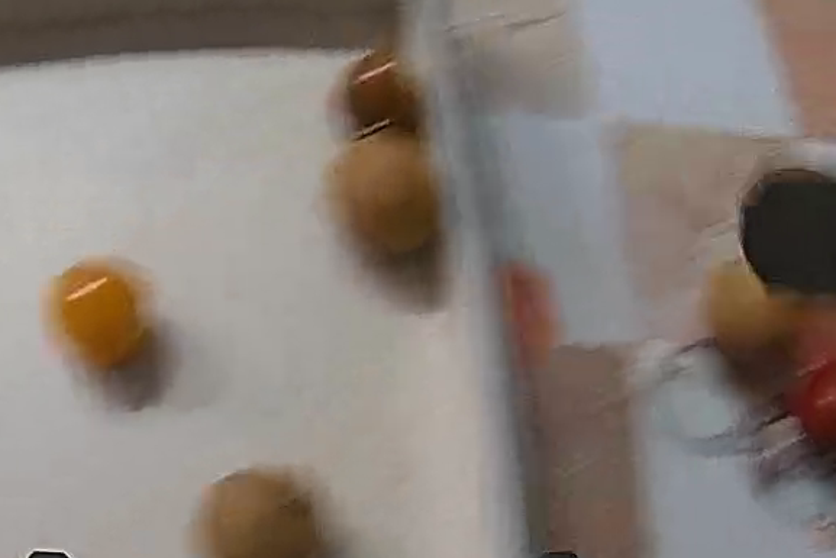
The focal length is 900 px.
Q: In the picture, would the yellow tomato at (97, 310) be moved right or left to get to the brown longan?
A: right
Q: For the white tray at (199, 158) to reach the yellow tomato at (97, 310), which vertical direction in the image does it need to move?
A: down
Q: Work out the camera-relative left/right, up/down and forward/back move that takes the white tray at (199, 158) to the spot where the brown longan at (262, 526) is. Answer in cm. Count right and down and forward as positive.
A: (2, 8, -5)
